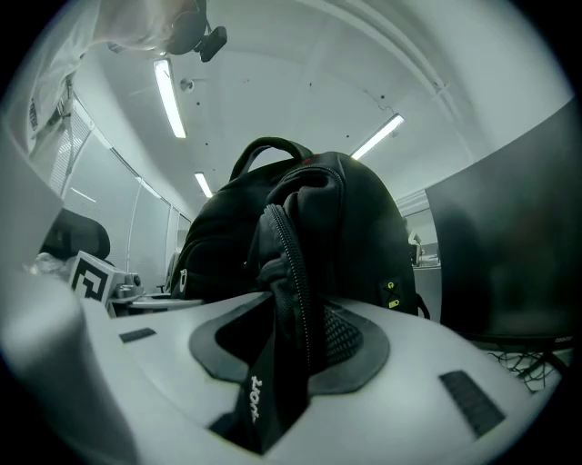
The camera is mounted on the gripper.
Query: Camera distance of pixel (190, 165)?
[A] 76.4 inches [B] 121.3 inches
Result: [B]
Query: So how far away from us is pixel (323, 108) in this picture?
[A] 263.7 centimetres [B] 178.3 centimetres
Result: [B]
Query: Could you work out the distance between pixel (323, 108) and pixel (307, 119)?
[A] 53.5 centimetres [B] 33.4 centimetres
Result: [B]
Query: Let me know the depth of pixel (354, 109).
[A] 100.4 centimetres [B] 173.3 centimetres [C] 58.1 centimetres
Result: [B]
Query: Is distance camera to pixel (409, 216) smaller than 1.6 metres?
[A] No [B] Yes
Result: [A]
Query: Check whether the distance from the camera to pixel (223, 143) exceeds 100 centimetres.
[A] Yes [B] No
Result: [A]
